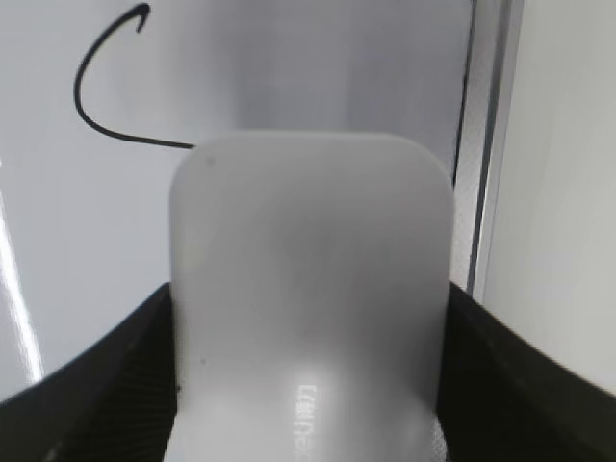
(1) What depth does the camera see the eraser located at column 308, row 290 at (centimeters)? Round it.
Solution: The camera is 10 centimeters from the eraser located at column 308, row 290.
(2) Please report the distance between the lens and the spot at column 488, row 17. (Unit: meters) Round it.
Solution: 0.18 meters or so.
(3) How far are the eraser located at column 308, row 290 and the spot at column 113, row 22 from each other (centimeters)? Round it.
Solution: About 14 centimeters.
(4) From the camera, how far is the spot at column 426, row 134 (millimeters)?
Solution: I'd say 193 millimeters.
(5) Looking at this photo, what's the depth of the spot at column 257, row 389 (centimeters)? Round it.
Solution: Somewhere near 10 centimeters.
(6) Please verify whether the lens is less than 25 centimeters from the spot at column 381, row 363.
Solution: Yes.
